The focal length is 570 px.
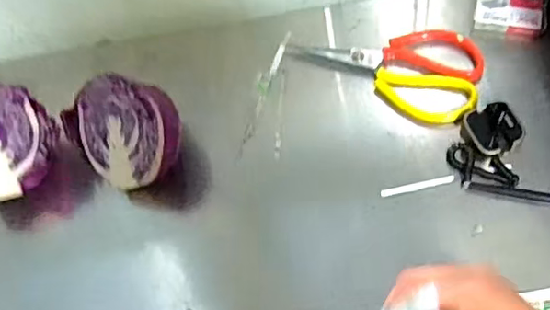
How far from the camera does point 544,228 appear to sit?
18.04 inches

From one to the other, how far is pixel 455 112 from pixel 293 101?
6.13 inches

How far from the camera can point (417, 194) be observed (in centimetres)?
49.5

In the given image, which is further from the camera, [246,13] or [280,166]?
[246,13]

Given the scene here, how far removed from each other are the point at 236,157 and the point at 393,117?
0.150 metres

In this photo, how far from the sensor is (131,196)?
56.4 centimetres

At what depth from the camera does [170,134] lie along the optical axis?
51.1cm

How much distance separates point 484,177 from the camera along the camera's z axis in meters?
0.486

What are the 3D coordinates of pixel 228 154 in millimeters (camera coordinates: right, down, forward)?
(-37, 0, 549)

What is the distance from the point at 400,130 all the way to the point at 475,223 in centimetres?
11.4

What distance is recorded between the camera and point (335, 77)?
1.841ft

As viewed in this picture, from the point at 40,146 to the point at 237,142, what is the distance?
159 mm

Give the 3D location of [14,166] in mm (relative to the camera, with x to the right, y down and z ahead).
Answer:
(-205, 11, 530)

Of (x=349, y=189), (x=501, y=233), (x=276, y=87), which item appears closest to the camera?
(x=501, y=233)

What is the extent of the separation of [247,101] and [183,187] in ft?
0.330

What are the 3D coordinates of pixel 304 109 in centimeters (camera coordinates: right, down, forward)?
(3.2, -4.4, 55.6)

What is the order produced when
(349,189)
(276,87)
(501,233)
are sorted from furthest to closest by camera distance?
(276,87)
(349,189)
(501,233)

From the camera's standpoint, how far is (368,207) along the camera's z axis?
1.643 feet

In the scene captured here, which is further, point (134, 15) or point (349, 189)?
point (134, 15)

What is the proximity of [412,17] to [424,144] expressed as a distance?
18.4 cm

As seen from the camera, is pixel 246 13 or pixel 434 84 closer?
pixel 434 84

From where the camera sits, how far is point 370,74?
1.810 ft

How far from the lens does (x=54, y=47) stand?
2.118ft
